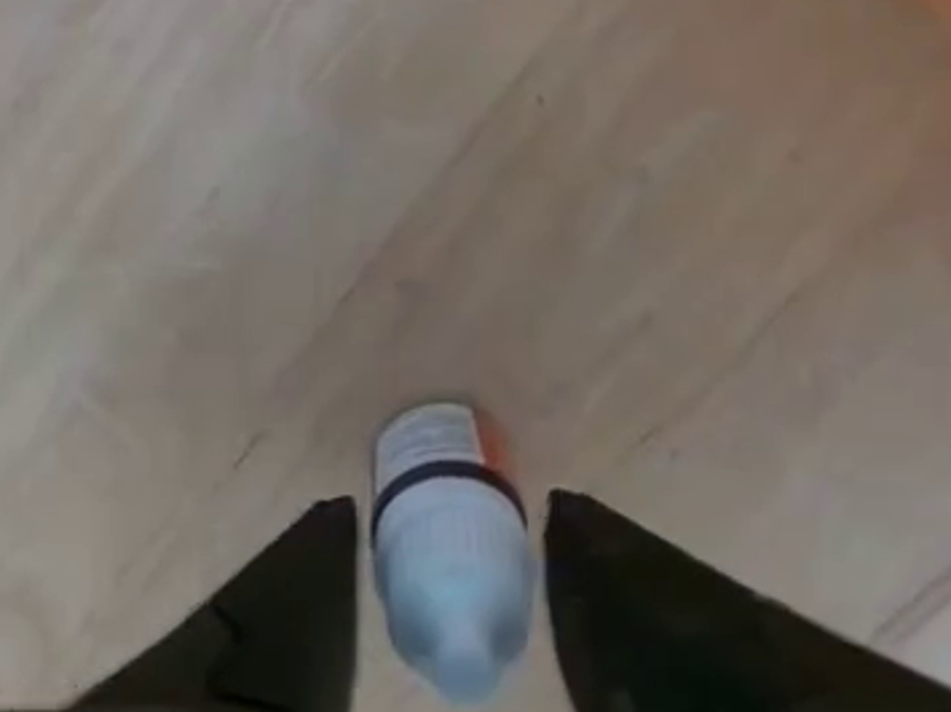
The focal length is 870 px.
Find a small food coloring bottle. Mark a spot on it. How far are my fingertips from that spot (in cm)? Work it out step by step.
Where the fingertips would meet: at (443, 516), depth ≈ 11.0 cm
Small food coloring bottle: at (448, 542), depth ≈ 9.3 cm
Ahead = object depth - fingertip depth = 9.3 - 11.0 = -1.7 cm
Right of the fingertips ≈ -0.1 cm
Down from the fingertips ≈ 0.0 cm
Straight-line distance = sqrt(ahead^2 + right^2 + down^2) = sqrt((-1.7)^2 + (-0.1)^2 + 0.0^2) = 1.7 cm
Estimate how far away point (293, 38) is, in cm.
10.8
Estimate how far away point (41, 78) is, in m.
0.110
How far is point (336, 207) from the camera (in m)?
0.114
